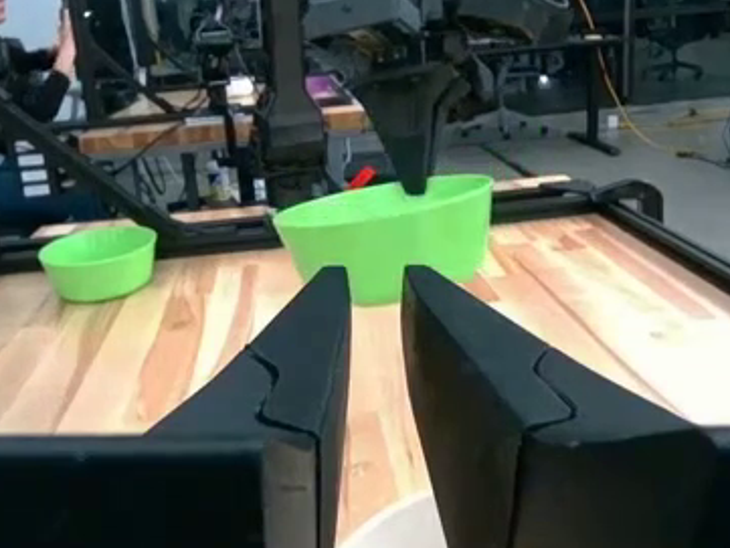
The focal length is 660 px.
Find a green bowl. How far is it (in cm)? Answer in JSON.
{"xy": [375, 231], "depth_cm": 29.6}
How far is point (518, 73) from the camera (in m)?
4.358
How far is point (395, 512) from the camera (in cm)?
25.5
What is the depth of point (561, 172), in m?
3.609
